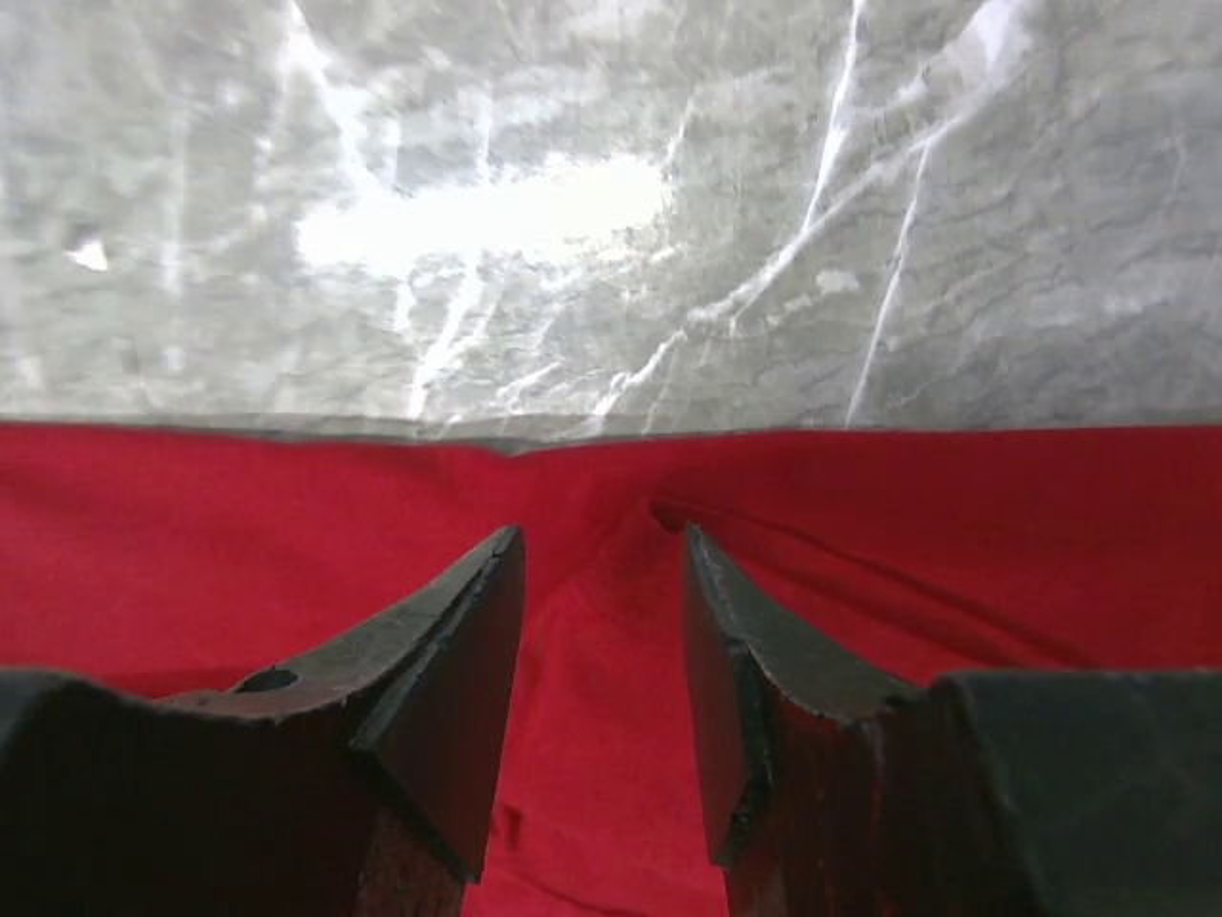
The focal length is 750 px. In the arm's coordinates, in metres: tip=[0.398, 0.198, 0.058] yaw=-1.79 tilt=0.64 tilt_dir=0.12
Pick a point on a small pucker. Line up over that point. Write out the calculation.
Small pucker: pixel (663, 512)
Where the gripper would land: (641, 490)
Offset right in the picture ≈ 0.006 m
Offset up in the picture ≈ -0.005 m
Picture right, in the arm's axes = (cos(yaw), sin(yaw)) = (cos(-1.79), sin(-1.79)) = (-0.217, -0.976)
Picture up, in the arm's axes = (-sin(yaw), cos(yaw)) = (0.976, -0.217)
Move = offset right × picture right + offset up × picture up = 0.006 × (-0.217, -0.976) + (-0.005) × (0.976, -0.217) = (-0.006, -0.005) m
Goal = tip + move = (0.398, 0.198) + (-0.006, -0.005) = (0.392, 0.193) m
Distance to move = √((-0.006)² + (-0.005)²) = 0.008 m
Lined up before moving (within 0.02 m)? 0.008 < 0.02, so yes
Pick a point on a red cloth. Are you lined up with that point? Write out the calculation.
Red cloth: pixel (231, 554)
Where the gripper would land: (641, 490)
Offset right in the picture ≈ -0.125 m
Offset up in the picture ≈ -0.032 m
Picture right, in the arm's axes = (cos(yaw), sin(yaw)) = (cos(-1.79), sin(-1.79)) = (-0.217, -0.976)
Picture up, in the arm's axes = (-sin(yaw), cos(yaw)) = (0.976, -0.217)
Move = offset right × picture right + offset up × picture up = -0.125 × (-0.217, -0.976) + (-0.032) × (0.976, -0.217) = (-0.004, 0.129) m
Goal = tip + move = (0.398, 0.198) + (-0.004, 0.129) = (0.394, 0.327) m
Distance to move = √((-0.004)² + 0.129²) = 0.129 m
Lined up (within 0.02 m)? 0.129 ≥ 0.02, so no
